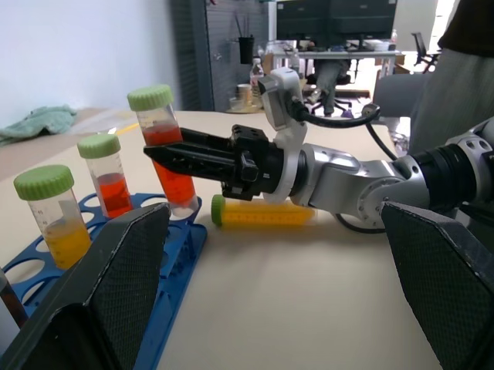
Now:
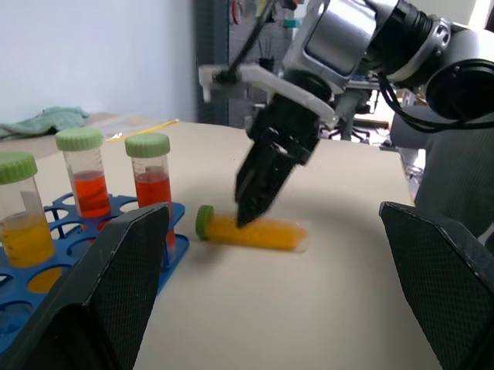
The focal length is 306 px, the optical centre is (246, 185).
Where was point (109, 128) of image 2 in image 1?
[102, 124]
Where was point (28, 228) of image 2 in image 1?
[71, 233]
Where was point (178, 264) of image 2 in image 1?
[201, 252]
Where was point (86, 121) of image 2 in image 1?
[76, 118]
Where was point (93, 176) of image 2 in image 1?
[115, 178]
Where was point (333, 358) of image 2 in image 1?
[351, 318]
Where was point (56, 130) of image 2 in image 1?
[49, 131]
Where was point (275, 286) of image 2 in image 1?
[291, 262]
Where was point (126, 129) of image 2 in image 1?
[119, 123]
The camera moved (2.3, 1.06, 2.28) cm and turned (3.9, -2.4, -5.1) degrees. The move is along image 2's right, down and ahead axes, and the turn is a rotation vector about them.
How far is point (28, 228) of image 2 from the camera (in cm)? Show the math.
In image 1: (71, 233)
Lens distortion: small
Without the rotation = (71, 233) rotated by (-3.9, 2.4, 5.1) degrees = (81, 238)
Disparity in x = 81 - 28 = 53 px
Pixels from centre = 81 - 246 = -165 px
Depth = (focal length × move right - pixels from centre × move ahead) / disparity = (306 × 2.3 - (-165) × 2.28) / 53 = (703.8 - (-376.2)) / 53 = 1080 / 53 = 20.4 cm
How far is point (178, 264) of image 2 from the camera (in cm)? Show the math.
In image 1: (201, 252)
Lens distortion: small
Without the rotation = (201, 252) rotated by (-3.9, 2.4, 5.1) degrees = (207, 270)
Disparity in x = 207 - 178 = 29 px
Pixels from centre = 207 - 246 = -39 px
Depth = (focal length × move right - pixels from centre × move ahead) / disparity = (306 × 2.3 - (-39) × 2.28) / 29 = (703.8 - (-88.92)) / 29 = 792.72 / 29 = 27.3 cm
